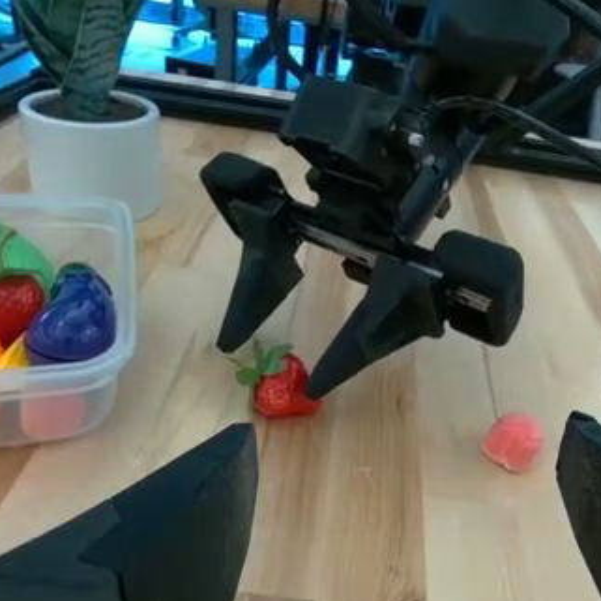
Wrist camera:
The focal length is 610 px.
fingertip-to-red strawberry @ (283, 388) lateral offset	4.2 centimeters left
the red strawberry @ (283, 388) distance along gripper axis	17.3 centimeters
